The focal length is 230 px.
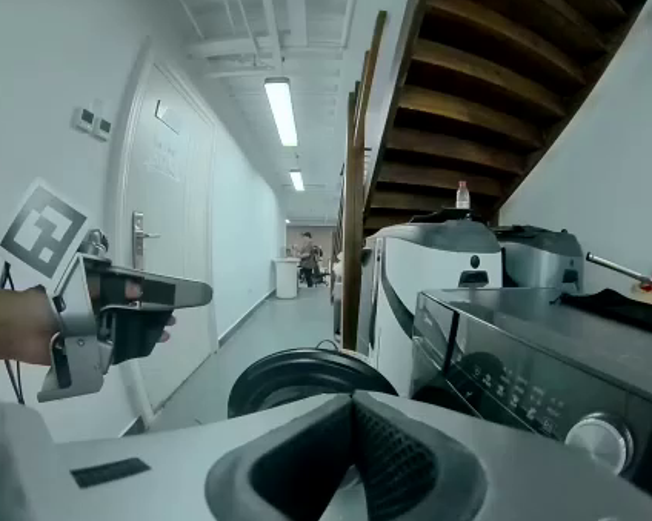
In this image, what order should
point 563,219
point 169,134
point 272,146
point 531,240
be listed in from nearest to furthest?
1. point 531,240
2. point 563,219
3. point 169,134
4. point 272,146

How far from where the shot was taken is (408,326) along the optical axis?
2.763ft

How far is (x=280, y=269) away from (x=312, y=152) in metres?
2.05

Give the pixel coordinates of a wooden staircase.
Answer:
(512, 57)

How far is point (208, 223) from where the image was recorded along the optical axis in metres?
2.00

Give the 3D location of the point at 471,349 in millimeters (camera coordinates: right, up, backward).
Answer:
(227, -140, -307)

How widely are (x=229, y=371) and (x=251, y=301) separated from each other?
5.001ft

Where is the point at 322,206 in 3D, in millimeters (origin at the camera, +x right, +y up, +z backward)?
(-84, 1039, -4457)

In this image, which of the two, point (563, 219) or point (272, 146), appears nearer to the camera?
point (563, 219)

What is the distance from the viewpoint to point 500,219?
171.7 cm

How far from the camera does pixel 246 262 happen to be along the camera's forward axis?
3031mm

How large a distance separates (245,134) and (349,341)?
2.79 meters

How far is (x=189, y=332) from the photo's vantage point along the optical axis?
1644 mm

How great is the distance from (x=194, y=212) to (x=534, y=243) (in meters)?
2.33

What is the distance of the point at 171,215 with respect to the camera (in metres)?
1.48

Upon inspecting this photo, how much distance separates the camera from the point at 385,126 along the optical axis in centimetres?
124.6

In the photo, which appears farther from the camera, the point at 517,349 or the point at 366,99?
the point at 366,99

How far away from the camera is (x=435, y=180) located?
160.7 cm
